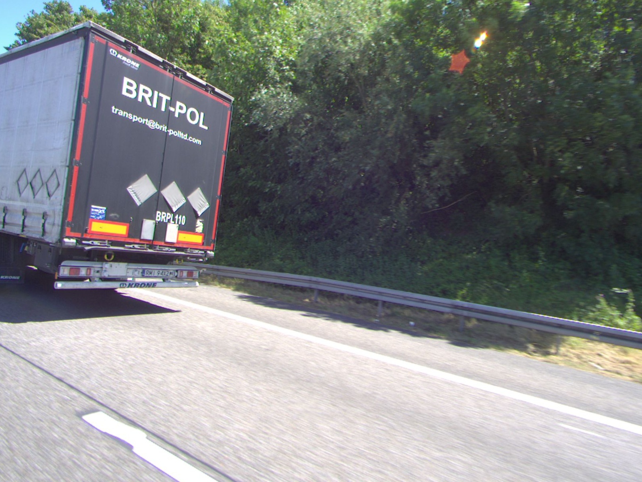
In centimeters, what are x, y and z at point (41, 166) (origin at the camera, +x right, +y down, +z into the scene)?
(-401, -103, 597)

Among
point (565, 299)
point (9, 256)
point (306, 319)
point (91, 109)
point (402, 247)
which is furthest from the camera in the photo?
point (402, 247)

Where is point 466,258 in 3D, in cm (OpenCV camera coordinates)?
(485, 57, 1289)

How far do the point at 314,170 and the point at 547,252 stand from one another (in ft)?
28.2

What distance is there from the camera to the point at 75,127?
5477 millimetres

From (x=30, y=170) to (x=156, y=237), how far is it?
2.46m

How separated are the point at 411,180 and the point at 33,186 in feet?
41.0

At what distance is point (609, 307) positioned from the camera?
31.7 ft

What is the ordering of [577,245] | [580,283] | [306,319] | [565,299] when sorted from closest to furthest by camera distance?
1. [306,319]
2. [565,299]
3. [580,283]
4. [577,245]

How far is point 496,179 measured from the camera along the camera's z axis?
15.5m

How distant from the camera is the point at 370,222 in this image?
1445 centimetres

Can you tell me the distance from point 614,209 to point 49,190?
12.3 metres

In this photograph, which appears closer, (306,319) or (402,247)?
(306,319)

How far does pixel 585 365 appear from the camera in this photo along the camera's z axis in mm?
7127

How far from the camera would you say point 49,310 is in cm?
657

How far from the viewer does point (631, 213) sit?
9.83 m

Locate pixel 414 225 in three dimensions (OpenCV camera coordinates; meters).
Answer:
(3.59, -0.59, 15.00)

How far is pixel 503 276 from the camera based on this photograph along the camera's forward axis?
37.6ft

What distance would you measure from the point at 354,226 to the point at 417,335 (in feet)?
26.0

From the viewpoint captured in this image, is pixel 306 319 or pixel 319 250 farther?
pixel 319 250

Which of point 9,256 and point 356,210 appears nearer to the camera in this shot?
point 9,256

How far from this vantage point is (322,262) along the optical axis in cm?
1400

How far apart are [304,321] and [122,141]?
4.77 meters
